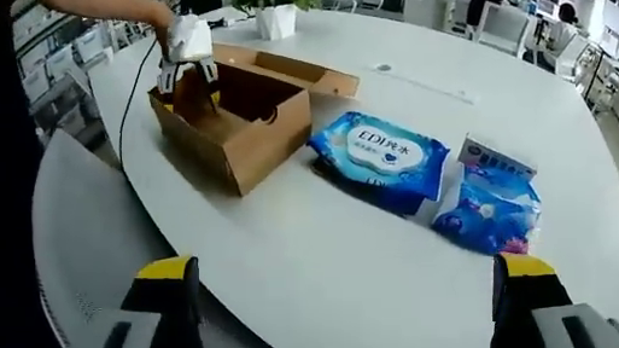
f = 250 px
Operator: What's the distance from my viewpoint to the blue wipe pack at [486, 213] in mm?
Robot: 245 mm
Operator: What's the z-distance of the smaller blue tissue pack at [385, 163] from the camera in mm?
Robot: 323 mm
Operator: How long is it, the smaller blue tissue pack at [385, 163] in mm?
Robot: 181 mm
